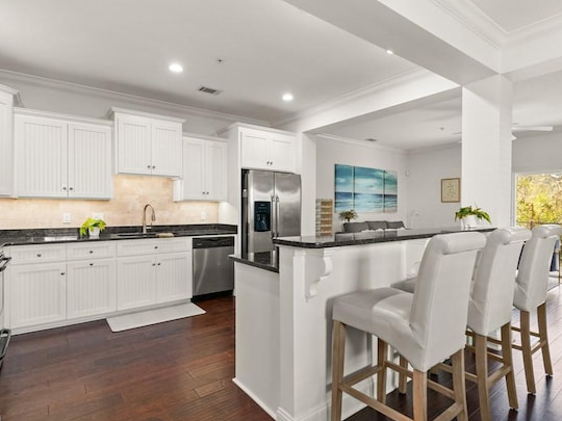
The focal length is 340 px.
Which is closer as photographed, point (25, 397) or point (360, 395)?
point (360, 395)

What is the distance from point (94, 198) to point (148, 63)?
1.72m

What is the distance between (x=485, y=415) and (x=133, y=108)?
16.3ft

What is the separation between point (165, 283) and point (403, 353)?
3351 mm

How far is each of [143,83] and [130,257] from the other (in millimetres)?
2112

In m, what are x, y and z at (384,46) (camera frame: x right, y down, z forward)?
(0.78, -1.23, 2.53)

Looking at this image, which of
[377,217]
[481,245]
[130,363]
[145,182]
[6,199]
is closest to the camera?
[481,245]

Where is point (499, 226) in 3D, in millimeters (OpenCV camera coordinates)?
(1989, 143, 3065)

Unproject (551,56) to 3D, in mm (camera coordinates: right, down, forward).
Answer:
(2180, -1242, 2714)

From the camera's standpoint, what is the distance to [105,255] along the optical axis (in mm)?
3837

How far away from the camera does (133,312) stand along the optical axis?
405cm

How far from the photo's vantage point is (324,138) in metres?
7.03

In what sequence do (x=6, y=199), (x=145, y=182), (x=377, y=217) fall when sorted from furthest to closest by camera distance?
(x=377, y=217), (x=145, y=182), (x=6, y=199)

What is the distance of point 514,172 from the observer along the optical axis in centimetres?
687

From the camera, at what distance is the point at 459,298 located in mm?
1658

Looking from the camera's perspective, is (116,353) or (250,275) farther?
(116,353)

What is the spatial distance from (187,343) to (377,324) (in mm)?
2103

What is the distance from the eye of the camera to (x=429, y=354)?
4.98 feet

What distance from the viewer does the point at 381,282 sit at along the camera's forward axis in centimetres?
229

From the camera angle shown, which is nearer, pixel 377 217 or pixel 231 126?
pixel 231 126

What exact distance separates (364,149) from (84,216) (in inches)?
231

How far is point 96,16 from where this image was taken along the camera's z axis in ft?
9.00

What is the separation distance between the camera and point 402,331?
1579mm
